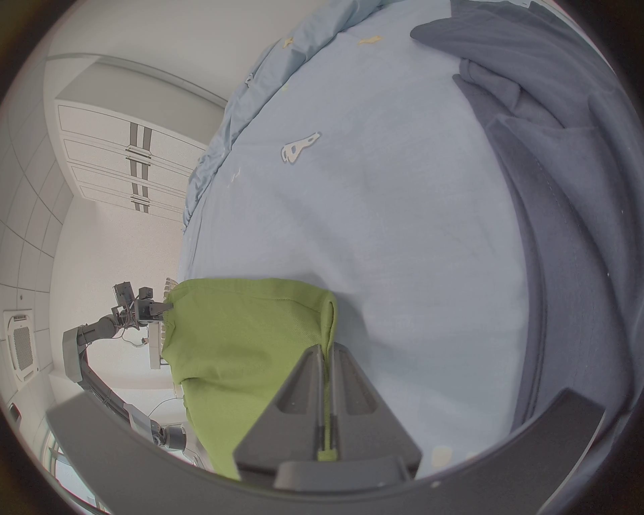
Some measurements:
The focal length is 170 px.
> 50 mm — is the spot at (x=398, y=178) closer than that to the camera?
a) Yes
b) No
b
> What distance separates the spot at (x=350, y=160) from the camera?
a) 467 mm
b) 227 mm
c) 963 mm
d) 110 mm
d
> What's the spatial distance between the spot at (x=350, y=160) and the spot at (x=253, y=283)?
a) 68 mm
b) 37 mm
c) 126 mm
c
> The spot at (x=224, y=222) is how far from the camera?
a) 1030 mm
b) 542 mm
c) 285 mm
c
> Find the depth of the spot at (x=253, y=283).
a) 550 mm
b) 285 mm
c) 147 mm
c
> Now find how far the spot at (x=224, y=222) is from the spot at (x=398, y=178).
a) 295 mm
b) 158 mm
a
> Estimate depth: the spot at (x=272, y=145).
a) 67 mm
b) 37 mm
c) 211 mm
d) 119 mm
c
